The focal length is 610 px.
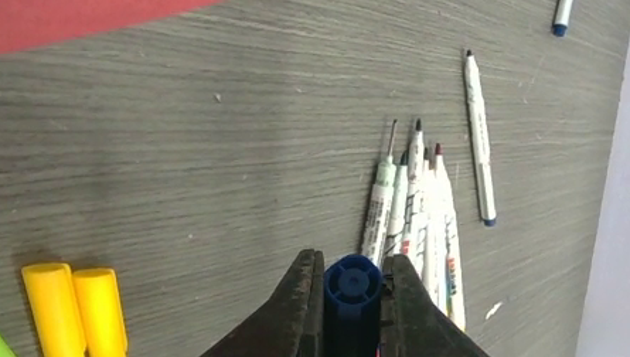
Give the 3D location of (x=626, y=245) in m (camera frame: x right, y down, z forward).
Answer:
(0.362, 0.078, 0.682)

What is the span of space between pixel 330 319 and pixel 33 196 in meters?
0.111

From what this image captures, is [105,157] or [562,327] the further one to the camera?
[562,327]

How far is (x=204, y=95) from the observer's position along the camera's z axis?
0.226 meters

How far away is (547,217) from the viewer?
0.543m

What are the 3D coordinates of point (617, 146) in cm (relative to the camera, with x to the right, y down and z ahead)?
(35.0, -3.7, 68.1)

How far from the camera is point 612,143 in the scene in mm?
678

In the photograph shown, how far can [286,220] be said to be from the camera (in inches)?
10.71

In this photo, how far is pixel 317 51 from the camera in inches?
10.58

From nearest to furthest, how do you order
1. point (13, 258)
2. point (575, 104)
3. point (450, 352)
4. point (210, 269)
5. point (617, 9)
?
point (450, 352) → point (13, 258) → point (210, 269) → point (575, 104) → point (617, 9)

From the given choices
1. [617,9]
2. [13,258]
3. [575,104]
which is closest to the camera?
[13,258]

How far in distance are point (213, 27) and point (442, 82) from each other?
0.173 meters

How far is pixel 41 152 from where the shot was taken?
0.184 m

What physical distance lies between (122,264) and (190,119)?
0.182ft

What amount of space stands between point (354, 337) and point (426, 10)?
0.248 meters

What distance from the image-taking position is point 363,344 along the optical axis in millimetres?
121

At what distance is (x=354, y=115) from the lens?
297 millimetres

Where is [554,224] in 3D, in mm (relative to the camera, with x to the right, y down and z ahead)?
(226, 43, 560)

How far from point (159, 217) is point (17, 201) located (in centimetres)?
5.0

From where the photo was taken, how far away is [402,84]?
324 millimetres

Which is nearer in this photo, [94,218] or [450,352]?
[450,352]

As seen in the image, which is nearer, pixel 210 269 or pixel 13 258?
pixel 13 258

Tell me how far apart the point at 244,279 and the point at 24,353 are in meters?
0.090
